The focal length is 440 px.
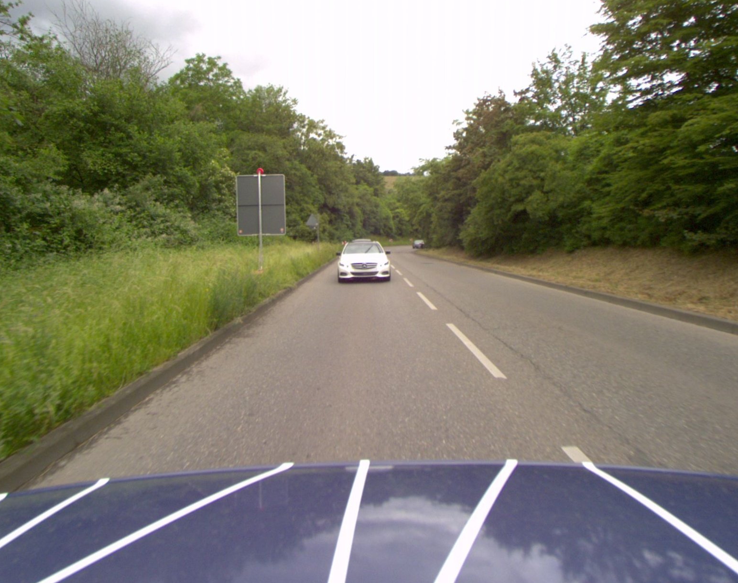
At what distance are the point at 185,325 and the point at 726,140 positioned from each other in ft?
31.4

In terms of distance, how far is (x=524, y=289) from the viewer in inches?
507

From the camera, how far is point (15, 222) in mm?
12731

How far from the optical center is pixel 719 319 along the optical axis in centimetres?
695

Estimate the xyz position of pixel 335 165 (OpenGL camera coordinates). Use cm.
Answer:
(-389, 1448, -4843)

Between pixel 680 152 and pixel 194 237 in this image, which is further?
pixel 194 237

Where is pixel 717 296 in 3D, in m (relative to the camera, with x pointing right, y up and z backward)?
(6.85, -0.08, -8.67)

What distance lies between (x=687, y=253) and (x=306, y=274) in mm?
11694

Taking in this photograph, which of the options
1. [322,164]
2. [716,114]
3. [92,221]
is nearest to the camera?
[716,114]

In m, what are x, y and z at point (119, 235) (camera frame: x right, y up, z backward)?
(-9.86, 2.22, -16.96)

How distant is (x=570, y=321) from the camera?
8.12m

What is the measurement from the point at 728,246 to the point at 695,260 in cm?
203

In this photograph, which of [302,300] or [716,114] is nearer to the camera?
[716,114]

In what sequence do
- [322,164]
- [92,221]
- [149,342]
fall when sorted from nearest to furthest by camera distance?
[149,342]
[92,221]
[322,164]

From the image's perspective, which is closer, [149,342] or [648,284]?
[149,342]

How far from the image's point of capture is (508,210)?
19759 millimetres

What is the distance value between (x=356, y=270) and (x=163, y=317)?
8961 millimetres

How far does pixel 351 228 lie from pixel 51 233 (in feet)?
166

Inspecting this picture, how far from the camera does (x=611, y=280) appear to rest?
12447 mm

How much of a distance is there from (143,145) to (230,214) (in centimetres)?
1253

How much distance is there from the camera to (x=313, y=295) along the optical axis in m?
13.1

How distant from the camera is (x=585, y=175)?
1566cm

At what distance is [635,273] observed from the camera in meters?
12.0
